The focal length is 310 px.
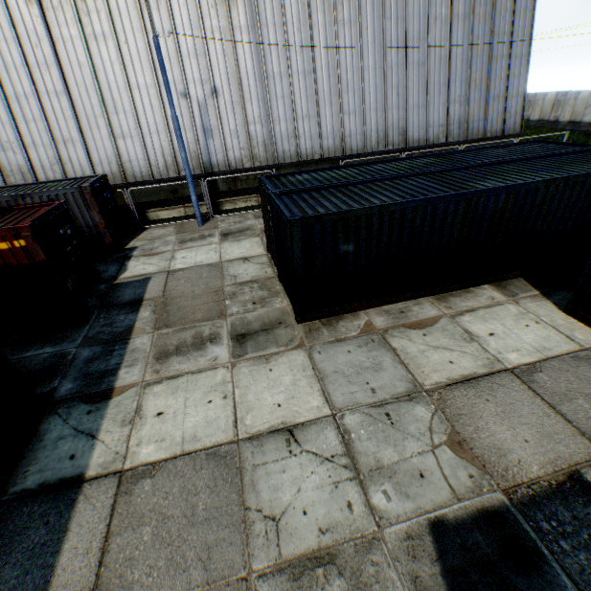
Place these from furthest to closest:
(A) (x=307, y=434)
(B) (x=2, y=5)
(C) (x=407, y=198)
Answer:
(B) (x=2, y=5) → (C) (x=407, y=198) → (A) (x=307, y=434)

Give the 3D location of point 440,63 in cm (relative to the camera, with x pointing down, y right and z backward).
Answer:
(-1424, 885, -1881)

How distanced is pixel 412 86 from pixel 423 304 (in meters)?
16.8

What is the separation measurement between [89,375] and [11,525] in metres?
3.15

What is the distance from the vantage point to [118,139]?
1635 cm

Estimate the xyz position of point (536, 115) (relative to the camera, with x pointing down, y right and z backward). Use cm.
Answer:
(-2142, 2862, -3666)

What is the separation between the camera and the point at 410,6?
688 inches

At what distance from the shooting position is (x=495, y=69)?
19687 mm

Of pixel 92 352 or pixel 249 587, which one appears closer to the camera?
pixel 249 587

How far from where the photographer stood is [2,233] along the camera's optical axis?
8046 millimetres

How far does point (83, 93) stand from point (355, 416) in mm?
19866

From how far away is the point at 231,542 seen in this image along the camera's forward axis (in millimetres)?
4440

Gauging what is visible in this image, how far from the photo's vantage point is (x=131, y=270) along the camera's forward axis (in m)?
12.2

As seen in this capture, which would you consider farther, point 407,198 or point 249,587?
point 407,198

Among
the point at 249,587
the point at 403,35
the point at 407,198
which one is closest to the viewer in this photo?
the point at 249,587

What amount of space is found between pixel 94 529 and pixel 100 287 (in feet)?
28.2

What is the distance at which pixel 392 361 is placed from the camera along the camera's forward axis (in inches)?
282

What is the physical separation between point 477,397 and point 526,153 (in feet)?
33.6

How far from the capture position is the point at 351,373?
273 inches

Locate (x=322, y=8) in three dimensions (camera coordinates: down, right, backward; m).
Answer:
(-15.68, 1.43, -16.57)

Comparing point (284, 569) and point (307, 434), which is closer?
point (284, 569)

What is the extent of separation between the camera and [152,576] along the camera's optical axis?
4176 mm

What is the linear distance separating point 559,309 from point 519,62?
20.7 meters
